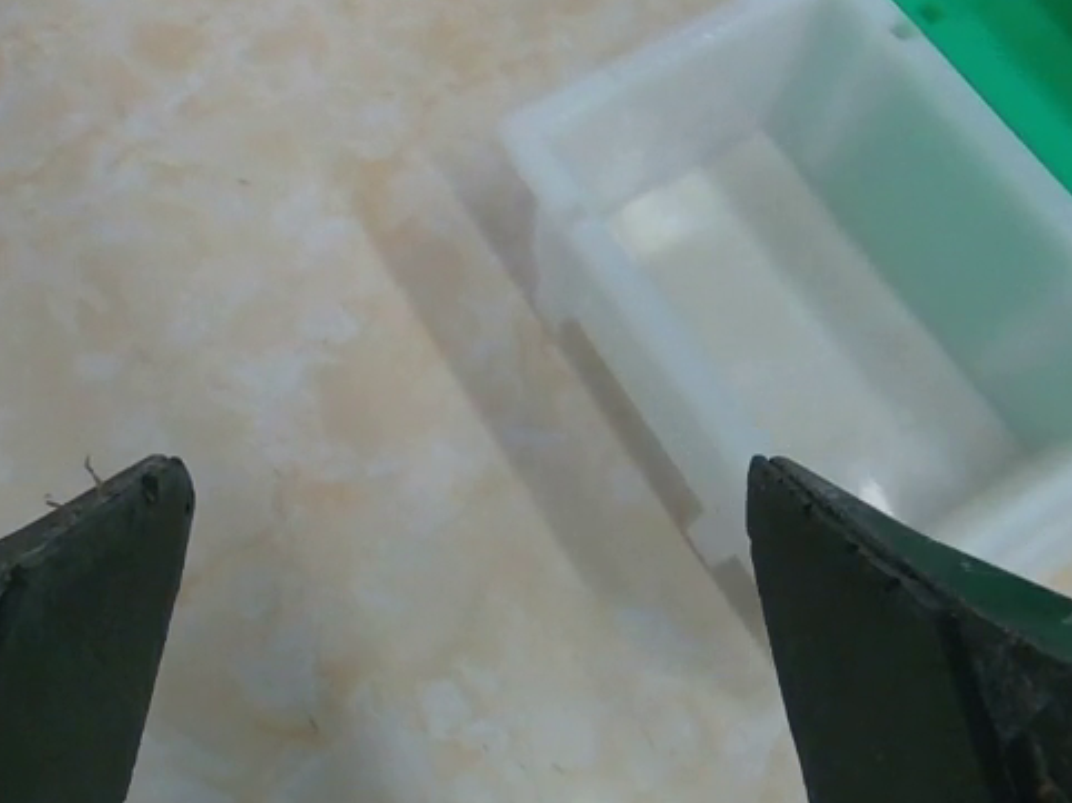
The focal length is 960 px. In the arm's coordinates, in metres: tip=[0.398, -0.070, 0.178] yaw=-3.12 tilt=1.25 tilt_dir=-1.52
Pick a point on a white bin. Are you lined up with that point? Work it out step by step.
White bin: at (852, 301)
Spot straight below the gripper: (515, 614)
Error right in the picture ≈ 0.116 m
Error up in the picture ≈ 0.103 m
Picture right, in the arm's axes = (cos(yaw), sin(yaw)) = (cos(-3.12), sin(-3.12)) = (-1.000, -0.022)
Picture up, in the arm's axes = (-sin(yaw), cos(yaw)) = (0.022, -1.000)
Move = error right * picture right + error up * picture up = 0.116 * (-1.000, -0.022) + 0.103 * (0.022, -1.000) = (-0.114, -0.106) m
New position = tip + move = (0.398, -0.070) + (-0.114, -0.106) = (0.284, -0.176) m
Distance to move = sqrt((-0.114)^2 + (-0.106)^2) = 0.156 m
Lined up (within 0.02 m)? 0.156 >= 0.02, so no
